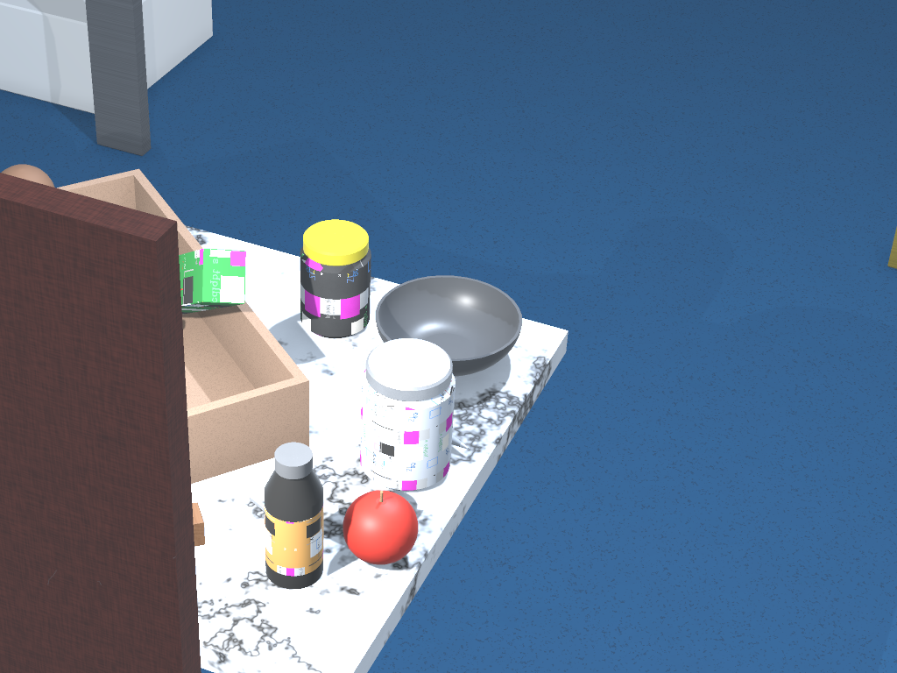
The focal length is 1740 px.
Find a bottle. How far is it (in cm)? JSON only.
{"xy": [293, 519], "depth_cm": 137.6}
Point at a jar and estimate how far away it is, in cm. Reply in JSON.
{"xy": [335, 279], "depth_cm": 165.4}
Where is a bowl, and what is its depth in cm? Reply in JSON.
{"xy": [453, 319], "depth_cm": 172.3}
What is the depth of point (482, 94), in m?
3.858
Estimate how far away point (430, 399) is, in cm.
147.0
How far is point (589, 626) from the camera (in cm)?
254.8
